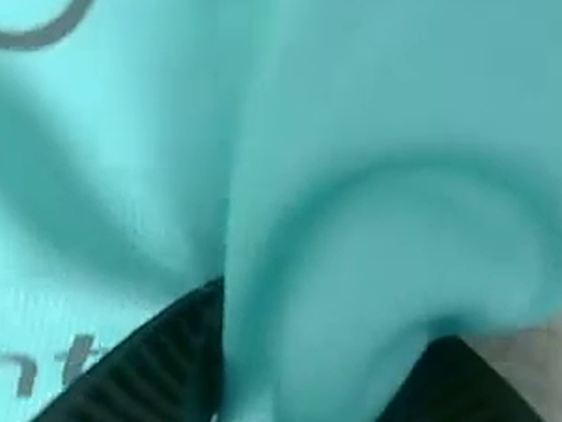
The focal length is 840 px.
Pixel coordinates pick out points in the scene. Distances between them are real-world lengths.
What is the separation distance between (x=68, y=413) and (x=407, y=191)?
5.2cm

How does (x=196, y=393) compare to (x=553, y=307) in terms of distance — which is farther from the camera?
(x=553, y=307)

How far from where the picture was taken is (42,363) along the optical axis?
0.144 metres

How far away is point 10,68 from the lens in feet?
0.396

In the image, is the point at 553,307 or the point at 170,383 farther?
the point at 553,307

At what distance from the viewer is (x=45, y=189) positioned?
5.10 inches

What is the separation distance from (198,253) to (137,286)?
0.012 metres

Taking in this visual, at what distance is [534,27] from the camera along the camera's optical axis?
0.359ft

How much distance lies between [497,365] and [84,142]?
0.254ft

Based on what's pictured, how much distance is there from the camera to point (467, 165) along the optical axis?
4.64 inches

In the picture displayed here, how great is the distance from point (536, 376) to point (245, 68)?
74 millimetres

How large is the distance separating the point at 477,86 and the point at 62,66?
5.8cm

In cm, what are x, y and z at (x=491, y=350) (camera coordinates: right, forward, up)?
(3.6, 14.3, -2.4)

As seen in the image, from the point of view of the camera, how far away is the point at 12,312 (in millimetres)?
139

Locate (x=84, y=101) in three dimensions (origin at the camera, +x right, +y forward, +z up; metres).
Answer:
(-0.028, 0.122, 0.016)

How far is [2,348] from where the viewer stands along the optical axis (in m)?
0.143

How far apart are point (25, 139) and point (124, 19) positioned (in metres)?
0.024

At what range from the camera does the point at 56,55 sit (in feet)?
0.390

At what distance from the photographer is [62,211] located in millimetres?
131

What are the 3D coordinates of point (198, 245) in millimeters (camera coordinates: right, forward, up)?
(-13, 132, -5)
